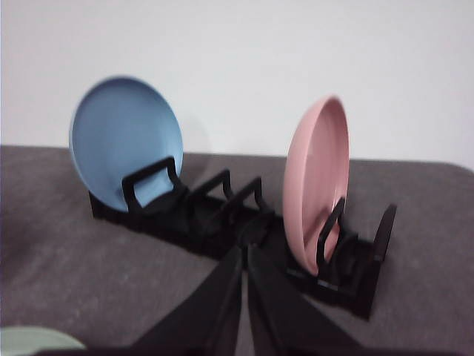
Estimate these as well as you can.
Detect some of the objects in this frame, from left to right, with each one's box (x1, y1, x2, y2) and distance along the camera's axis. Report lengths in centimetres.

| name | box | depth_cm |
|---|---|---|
| light green plate | [0, 326, 85, 356] | 28.7 |
| blue plate | [70, 78, 183, 211] | 50.3 |
| black dish rack | [90, 157, 396, 319] | 48.7 |
| pink plate | [283, 96, 349, 276] | 41.5 |

